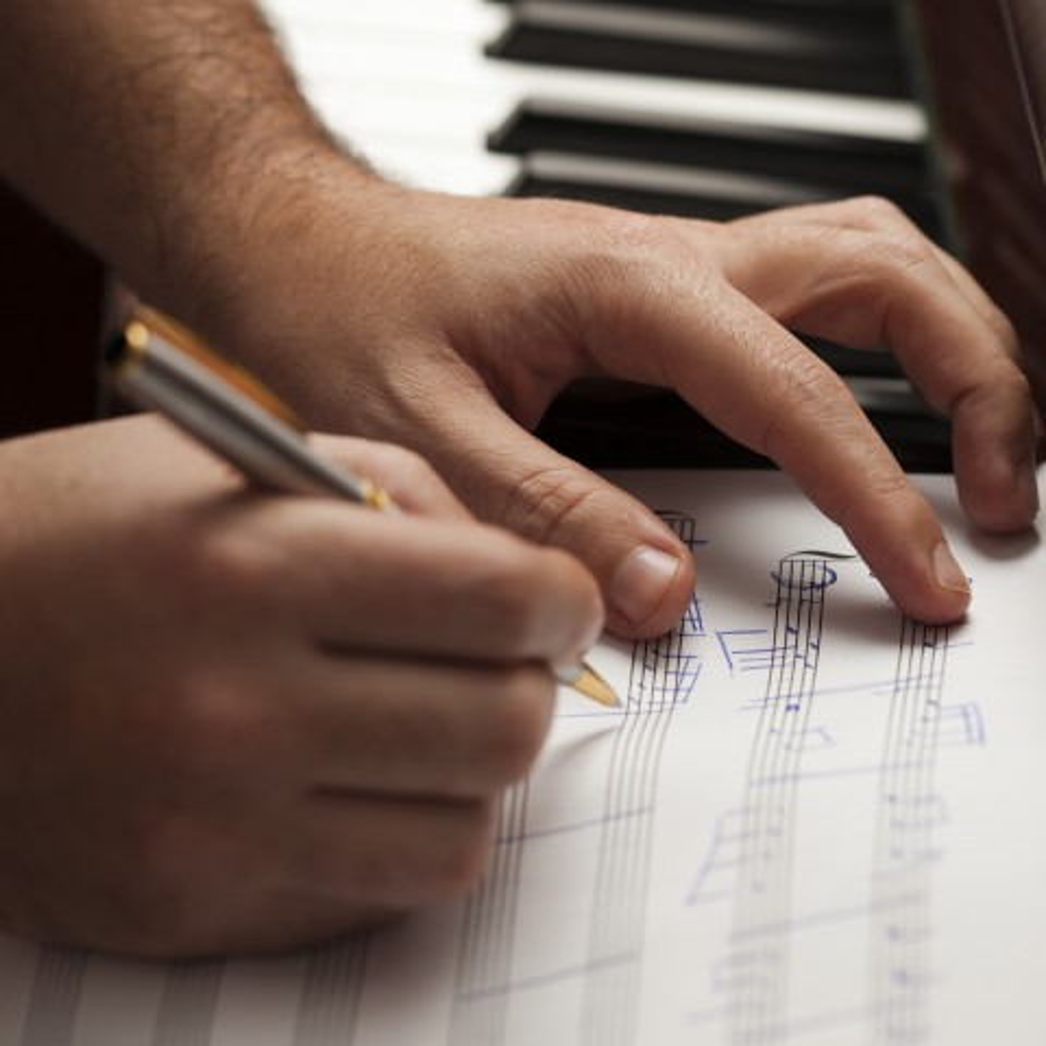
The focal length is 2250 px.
(1) Before I pick it up, is the black piano key at pixel (x=720, y=147) wider than 0.9 in? Return a boolean.
Solution: false
(2) Next: overall length of the black piano key at pixel (x=720, y=147).
Solution: 3.6 in
